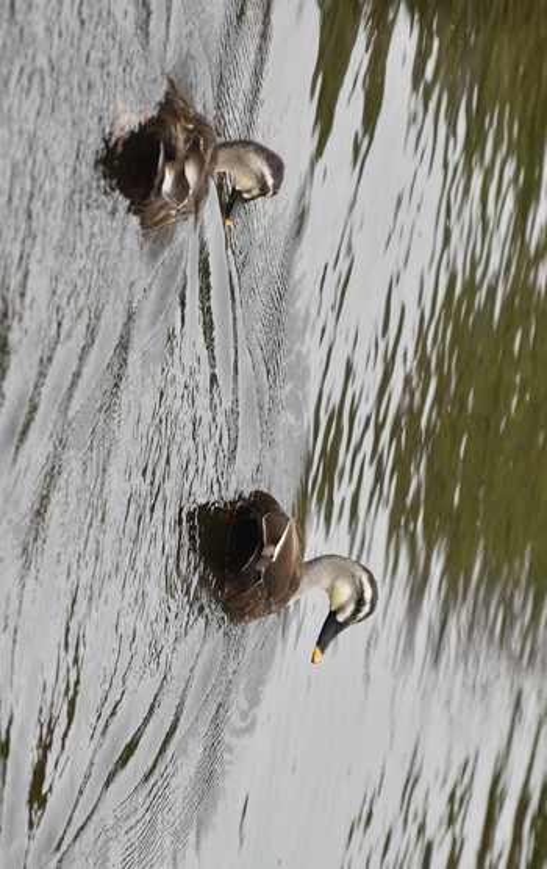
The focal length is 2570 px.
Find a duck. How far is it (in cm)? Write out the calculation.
Pixel: (186, 166)
Edges: (102, 160), (283, 174)
Size in the image = √((283 − 102)² + (174 − 160)²) = 182 px
True size ≈ 23.0 cm
Depth = focal length × true size / size in the image = 2570 × 23.0 / 182 = 324.8 cm
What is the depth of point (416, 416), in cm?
455.8
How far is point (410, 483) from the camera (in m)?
4.558
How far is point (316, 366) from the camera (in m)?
4.072
